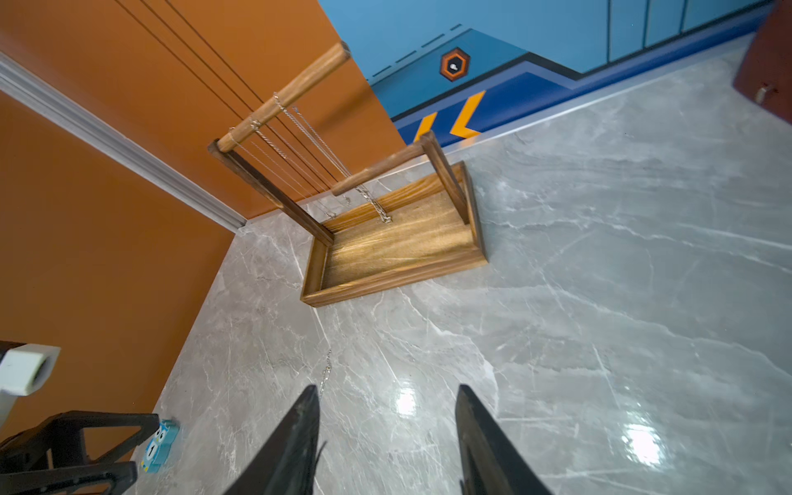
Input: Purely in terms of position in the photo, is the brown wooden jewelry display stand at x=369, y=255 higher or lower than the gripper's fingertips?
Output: Higher
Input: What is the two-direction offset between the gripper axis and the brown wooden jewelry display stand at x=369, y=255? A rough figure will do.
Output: Left: 3 centimeters and down: 15 centimeters
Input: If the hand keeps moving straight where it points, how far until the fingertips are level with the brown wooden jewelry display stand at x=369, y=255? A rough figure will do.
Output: 36 centimeters
